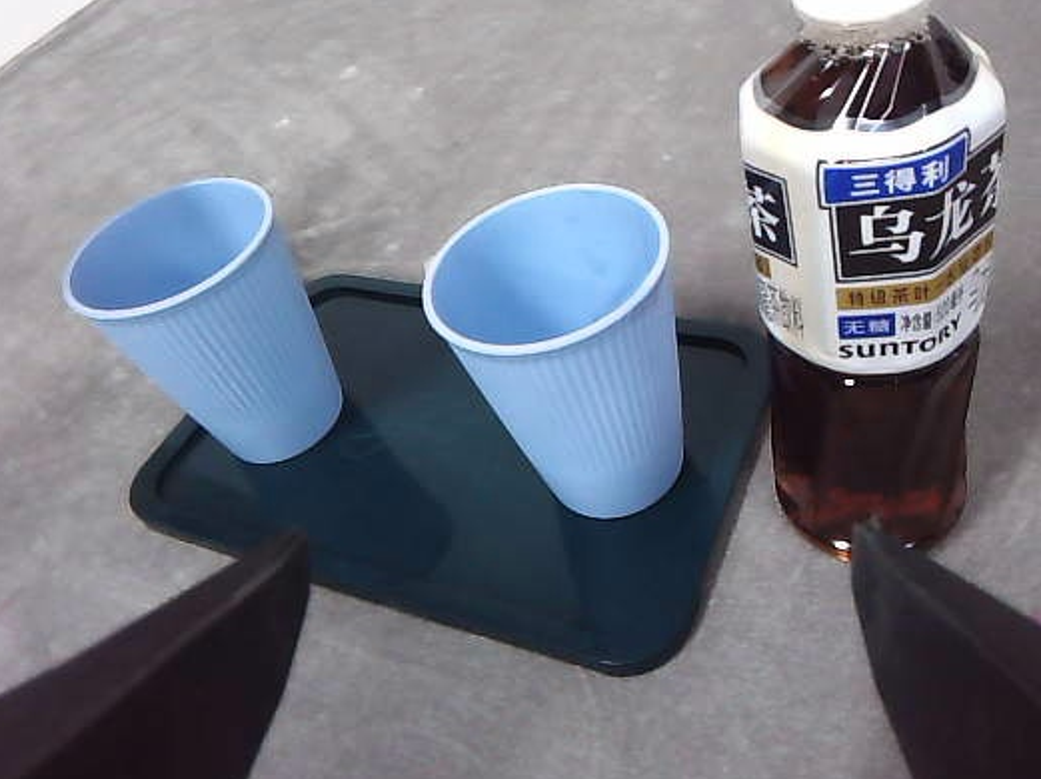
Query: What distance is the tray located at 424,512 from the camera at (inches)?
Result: approximately 14.4 inches
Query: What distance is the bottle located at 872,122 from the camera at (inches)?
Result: approximately 7.8 inches
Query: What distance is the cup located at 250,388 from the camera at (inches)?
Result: approximately 14.4 inches
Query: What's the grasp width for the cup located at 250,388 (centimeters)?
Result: approximately 7.4 centimeters
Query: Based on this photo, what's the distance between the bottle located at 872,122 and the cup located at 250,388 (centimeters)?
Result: approximately 26.7 centimeters
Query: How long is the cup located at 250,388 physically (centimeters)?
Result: approximately 11.9 centimeters
